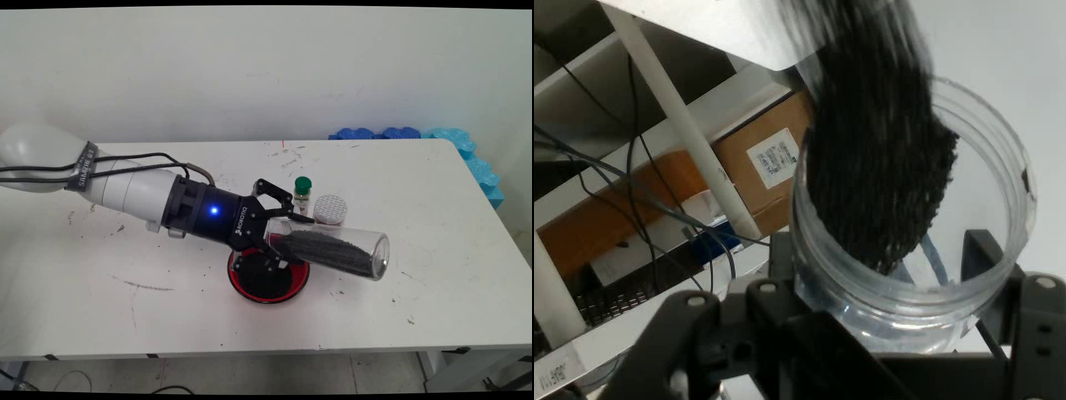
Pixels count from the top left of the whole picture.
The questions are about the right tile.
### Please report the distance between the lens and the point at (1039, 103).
0.916 m

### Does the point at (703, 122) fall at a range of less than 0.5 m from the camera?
no

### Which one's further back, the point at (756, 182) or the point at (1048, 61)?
the point at (756, 182)

